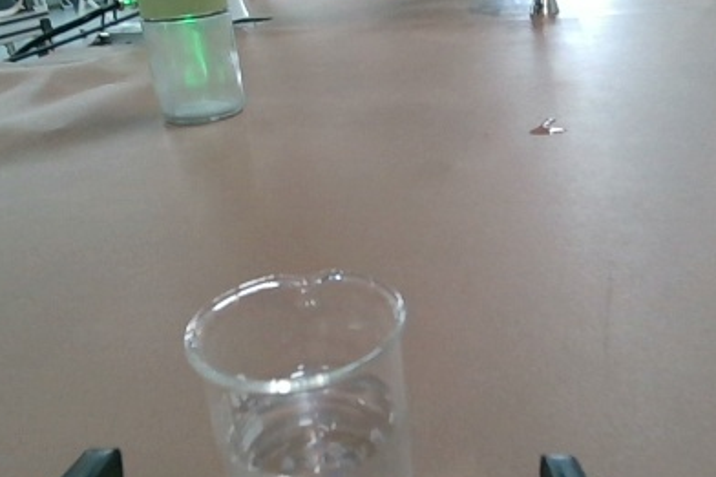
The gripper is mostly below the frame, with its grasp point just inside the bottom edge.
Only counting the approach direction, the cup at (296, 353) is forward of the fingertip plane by 1in.
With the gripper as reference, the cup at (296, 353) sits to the left.
